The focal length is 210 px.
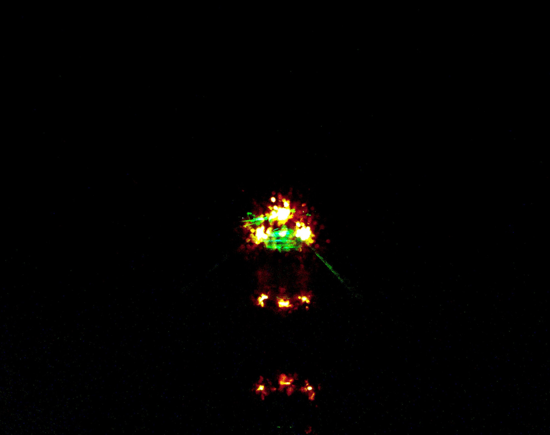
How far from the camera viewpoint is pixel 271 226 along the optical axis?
7.32m

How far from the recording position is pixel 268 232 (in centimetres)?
735

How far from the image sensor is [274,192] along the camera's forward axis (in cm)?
733

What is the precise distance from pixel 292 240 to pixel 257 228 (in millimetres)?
1326

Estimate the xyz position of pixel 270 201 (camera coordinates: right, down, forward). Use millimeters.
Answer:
(-310, -511, 7414)

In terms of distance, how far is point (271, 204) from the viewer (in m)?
7.39

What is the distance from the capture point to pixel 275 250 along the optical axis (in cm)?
735

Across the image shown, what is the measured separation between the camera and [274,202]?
7372 mm

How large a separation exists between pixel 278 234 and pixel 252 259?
1.32 meters

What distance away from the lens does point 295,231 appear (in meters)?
7.35

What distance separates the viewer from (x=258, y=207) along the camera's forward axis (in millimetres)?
7385

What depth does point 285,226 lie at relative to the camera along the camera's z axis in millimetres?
7354

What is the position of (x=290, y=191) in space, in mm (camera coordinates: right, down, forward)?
(417, -863, 7388)

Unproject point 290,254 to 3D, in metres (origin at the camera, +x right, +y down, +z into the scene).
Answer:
(0.41, 1.33, 7.37)
